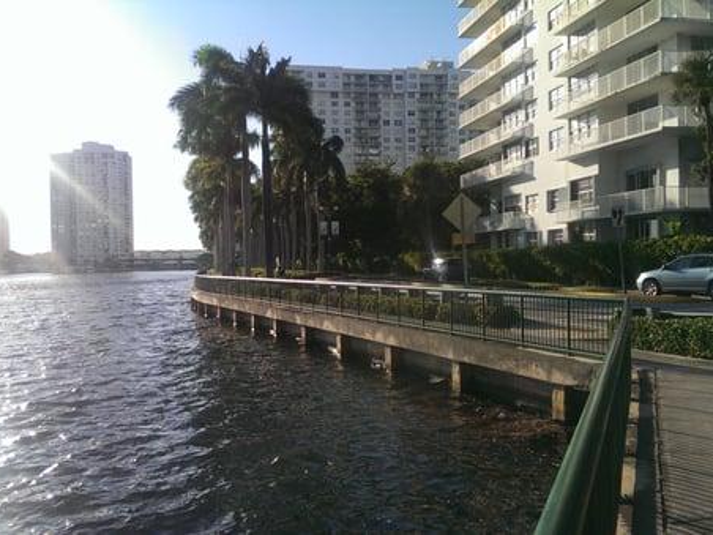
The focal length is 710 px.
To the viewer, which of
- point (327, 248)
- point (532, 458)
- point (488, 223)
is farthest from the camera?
point (327, 248)

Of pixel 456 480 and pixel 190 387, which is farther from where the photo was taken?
pixel 190 387

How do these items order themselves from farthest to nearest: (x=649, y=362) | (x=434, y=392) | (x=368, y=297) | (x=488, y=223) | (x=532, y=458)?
(x=488, y=223) > (x=368, y=297) > (x=434, y=392) > (x=649, y=362) > (x=532, y=458)

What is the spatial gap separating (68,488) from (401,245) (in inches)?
2352

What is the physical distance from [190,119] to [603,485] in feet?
155

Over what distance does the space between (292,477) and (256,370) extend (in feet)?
34.7

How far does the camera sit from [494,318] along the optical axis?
14.7 meters

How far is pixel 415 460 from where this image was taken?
414 inches

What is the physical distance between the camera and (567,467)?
8.37 ft

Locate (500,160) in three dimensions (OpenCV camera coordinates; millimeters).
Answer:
(12570, -9362, 62522)

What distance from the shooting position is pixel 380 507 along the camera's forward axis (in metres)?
8.63

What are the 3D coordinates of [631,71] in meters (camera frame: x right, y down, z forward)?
(15.49, -11.02, 40.65)

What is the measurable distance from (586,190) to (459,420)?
123ft

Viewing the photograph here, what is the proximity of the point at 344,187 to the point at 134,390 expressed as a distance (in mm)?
49003

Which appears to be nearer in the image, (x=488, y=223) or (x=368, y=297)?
(x=368, y=297)

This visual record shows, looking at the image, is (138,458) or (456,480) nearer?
(456,480)

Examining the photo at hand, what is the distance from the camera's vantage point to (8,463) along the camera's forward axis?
11164mm

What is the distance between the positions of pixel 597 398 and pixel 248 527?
5718mm

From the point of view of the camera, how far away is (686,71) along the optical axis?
117ft

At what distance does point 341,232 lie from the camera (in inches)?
2800

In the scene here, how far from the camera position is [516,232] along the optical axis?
2260 inches

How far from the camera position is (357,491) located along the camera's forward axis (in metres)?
9.22

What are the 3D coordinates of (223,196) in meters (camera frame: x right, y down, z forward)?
(-13.52, -7.20, 71.54)
